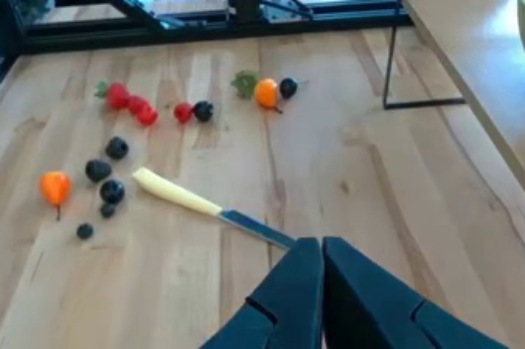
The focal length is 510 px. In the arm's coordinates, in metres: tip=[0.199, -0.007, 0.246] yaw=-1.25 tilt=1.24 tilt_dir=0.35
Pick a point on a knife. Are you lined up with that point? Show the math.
Knife: at (157, 186)
Going straight down, the gripper lands: below the picture
Gap right in the picture ≈ -0.158 m
Gap up in the picture ≈ 0.318 m
Picture right, in the arm's axes = (cos(yaw), sin(yaw)) = (cos(-1.25), sin(-1.25)) = (0.315, -0.949)
Picture up, in the arm's axes = (-sin(yaw), cos(yaw)) = (0.949, 0.315)
Move = gap right × picture right + gap up × picture up = -0.158 × (0.315, -0.949) + 0.318 × (0.949, 0.315) = (0.252, 0.250) m
Target = tip + move = (0.199, -0.007) + (0.252, 0.250) = (0.451, 0.243) m
Length of the move = √(0.252² + 0.250²) = 0.355 m
Lined up (within 0.02 m)? 0.355 ≥ 0.02, so no
